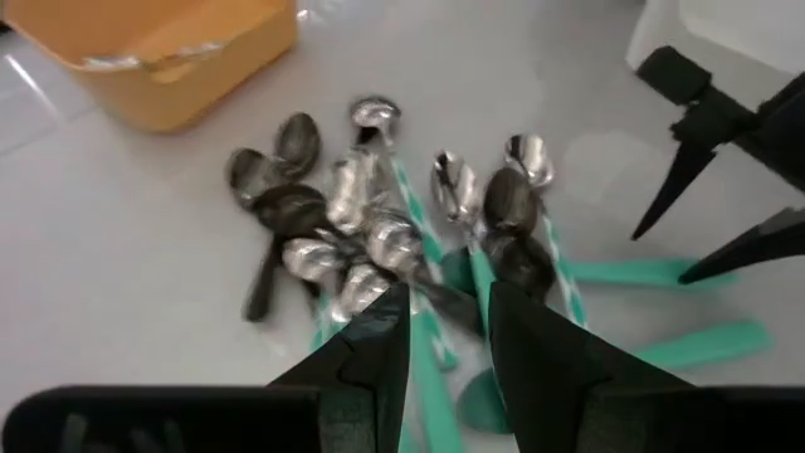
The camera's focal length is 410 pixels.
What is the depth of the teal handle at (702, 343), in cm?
24.3
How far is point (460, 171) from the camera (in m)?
0.31
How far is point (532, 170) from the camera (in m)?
0.31
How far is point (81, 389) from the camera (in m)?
0.04
